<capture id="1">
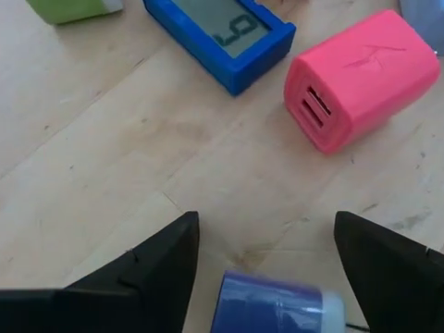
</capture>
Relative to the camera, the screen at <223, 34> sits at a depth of 11.5 cm.
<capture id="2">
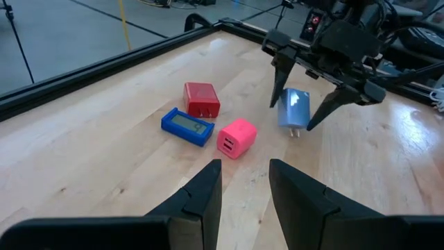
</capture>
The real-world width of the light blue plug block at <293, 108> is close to 4.7 cm.
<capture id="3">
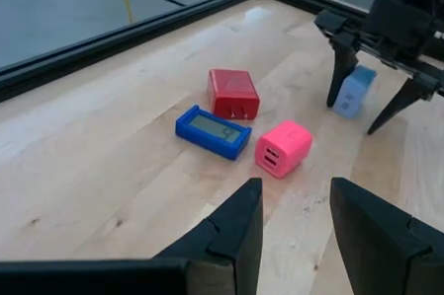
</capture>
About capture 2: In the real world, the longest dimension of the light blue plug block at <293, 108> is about 7.3 cm.
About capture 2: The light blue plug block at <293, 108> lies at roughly 33.0 cm from the camera.
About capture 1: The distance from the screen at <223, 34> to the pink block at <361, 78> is 5.5 cm.
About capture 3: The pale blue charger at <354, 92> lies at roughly 36.4 cm from the camera.
